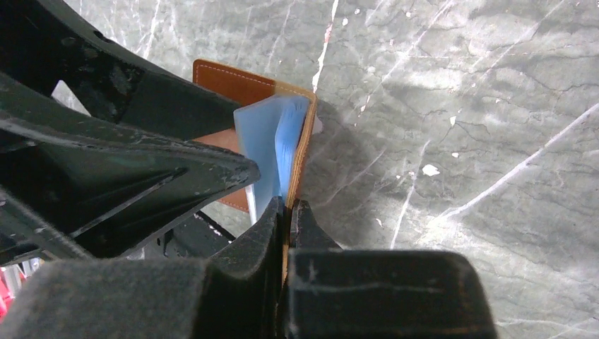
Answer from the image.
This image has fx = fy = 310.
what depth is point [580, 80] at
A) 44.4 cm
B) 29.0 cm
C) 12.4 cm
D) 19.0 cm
C) 12.4 cm

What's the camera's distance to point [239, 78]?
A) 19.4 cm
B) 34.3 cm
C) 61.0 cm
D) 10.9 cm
A) 19.4 cm

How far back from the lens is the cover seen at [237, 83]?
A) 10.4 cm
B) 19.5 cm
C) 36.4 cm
B) 19.5 cm

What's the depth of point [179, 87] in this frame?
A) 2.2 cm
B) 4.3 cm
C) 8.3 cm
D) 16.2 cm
D) 16.2 cm

